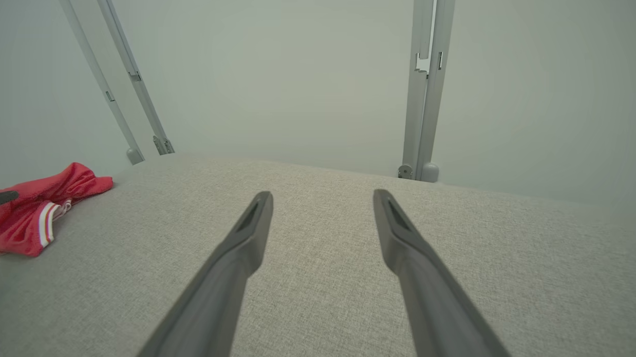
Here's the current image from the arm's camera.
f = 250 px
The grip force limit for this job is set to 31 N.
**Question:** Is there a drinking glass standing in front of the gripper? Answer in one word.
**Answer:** No

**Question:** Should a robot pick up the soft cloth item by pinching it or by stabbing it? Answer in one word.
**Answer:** Pinching

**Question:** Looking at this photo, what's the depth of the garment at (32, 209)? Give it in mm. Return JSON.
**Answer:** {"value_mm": 346}

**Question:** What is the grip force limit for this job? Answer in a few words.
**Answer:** 31 N

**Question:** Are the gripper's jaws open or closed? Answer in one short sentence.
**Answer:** The gripper is open.

